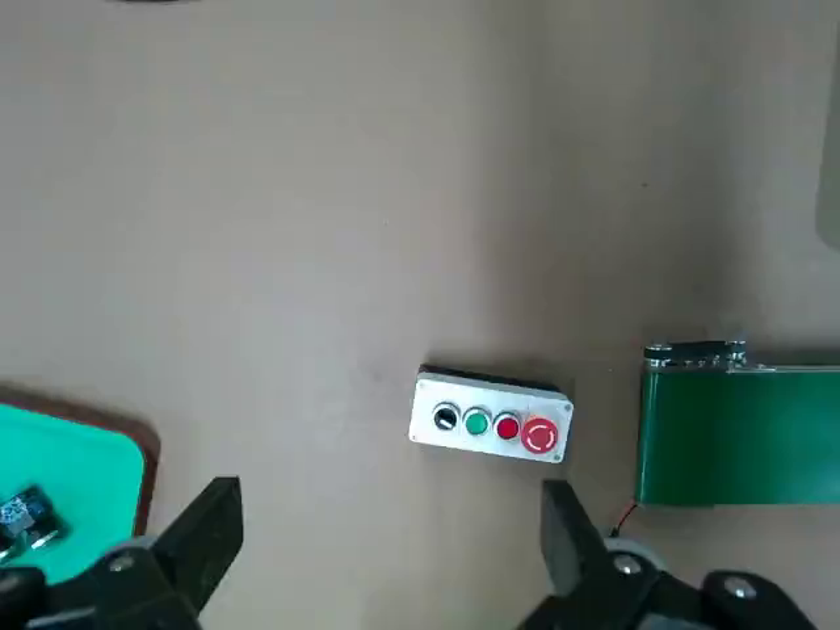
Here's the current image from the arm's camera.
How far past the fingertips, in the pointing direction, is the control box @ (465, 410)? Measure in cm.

38.1

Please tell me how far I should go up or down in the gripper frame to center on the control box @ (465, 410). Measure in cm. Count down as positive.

9.2

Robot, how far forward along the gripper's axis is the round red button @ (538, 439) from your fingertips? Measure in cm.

36.3

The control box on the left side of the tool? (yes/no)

No

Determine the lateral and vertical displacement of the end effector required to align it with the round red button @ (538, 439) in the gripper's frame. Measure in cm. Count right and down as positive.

(12.3, 11.7)

